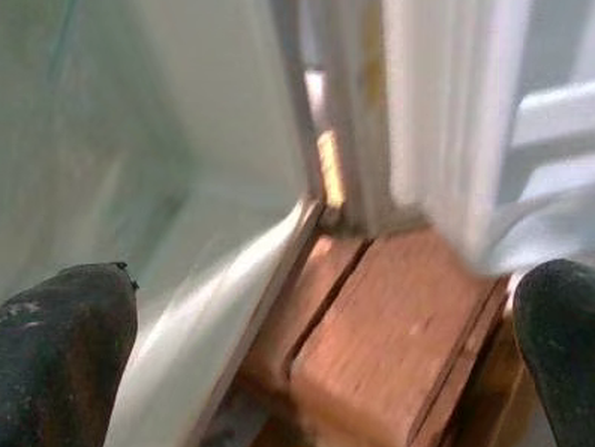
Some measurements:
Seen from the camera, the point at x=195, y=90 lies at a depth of thirty-eight centimetres.
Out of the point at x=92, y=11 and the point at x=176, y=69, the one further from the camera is the point at x=176, y=69.
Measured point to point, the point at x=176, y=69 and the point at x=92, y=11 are six centimetres apart.
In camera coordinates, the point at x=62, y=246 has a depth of thirty-six centimetres.
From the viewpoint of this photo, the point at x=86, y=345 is eight centimetres away.
